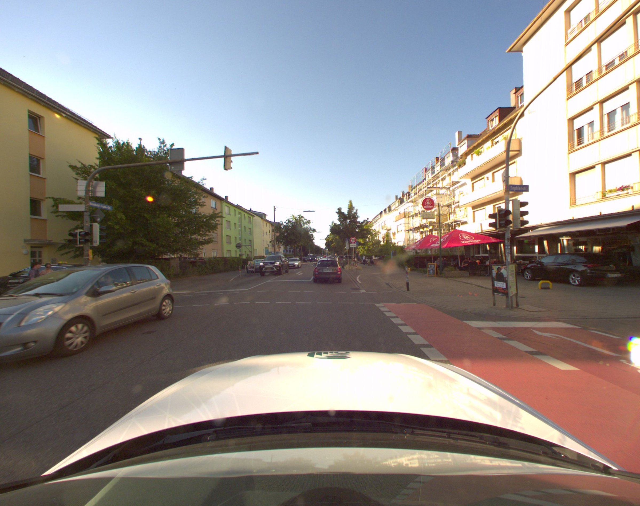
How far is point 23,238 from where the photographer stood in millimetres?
16317

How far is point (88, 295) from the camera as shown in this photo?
4883mm

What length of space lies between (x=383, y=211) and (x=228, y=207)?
38.8 meters

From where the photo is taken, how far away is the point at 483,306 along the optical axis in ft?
25.0

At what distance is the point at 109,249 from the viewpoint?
18.2m

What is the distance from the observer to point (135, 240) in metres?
16.5

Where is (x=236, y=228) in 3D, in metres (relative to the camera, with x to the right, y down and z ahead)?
(-16.92, -4.90, 53.03)

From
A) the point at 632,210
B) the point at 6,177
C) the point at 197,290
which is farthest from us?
the point at 6,177

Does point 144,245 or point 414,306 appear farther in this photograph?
point 144,245

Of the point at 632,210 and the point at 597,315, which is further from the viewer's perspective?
the point at 632,210

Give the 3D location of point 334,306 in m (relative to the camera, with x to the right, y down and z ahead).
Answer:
(0.44, 1.60, 7.88)

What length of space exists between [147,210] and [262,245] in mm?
55914

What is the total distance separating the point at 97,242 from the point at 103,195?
195 cm

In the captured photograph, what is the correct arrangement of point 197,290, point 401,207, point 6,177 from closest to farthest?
point 197,290 → point 6,177 → point 401,207

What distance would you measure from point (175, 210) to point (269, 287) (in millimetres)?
11494

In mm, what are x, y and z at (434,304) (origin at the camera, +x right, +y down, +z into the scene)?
(3732, 1651, 8376)

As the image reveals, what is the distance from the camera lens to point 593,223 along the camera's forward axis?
10.8m

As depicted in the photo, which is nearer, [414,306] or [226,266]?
[414,306]

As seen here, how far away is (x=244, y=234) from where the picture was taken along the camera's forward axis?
190ft

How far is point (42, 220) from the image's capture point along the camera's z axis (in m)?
17.5

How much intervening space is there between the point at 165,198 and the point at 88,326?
18518mm

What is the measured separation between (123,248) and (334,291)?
46.4ft

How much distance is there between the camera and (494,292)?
304 inches
